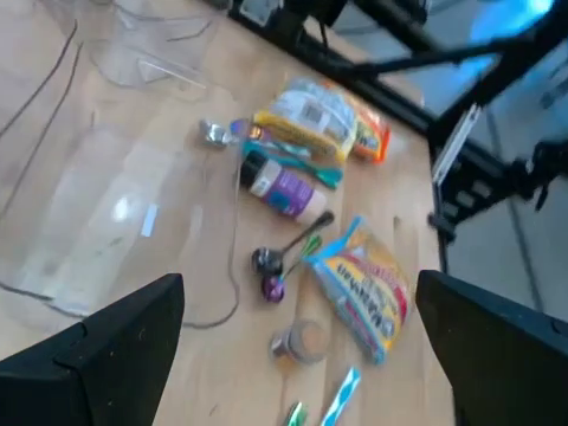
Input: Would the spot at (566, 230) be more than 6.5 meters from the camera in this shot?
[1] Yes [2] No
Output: [2] No
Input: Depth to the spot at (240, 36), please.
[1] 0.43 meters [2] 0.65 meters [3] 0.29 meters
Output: [2] 0.65 meters
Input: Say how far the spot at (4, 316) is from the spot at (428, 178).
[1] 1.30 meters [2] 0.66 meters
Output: [2] 0.66 meters
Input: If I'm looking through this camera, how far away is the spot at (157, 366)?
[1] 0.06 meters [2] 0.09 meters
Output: [2] 0.09 meters
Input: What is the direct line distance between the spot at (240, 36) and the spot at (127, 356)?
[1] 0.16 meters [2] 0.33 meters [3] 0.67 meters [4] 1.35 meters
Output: [3] 0.67 meters
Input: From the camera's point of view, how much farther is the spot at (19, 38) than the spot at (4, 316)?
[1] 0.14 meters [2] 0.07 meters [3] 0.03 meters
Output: [1] 0.14 meters
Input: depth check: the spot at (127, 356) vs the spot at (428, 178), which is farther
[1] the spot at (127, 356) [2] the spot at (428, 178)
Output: [2] the spot at (428, 178)
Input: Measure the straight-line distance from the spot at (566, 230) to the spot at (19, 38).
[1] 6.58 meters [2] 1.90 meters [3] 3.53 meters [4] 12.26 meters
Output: [3] 3.53 meters
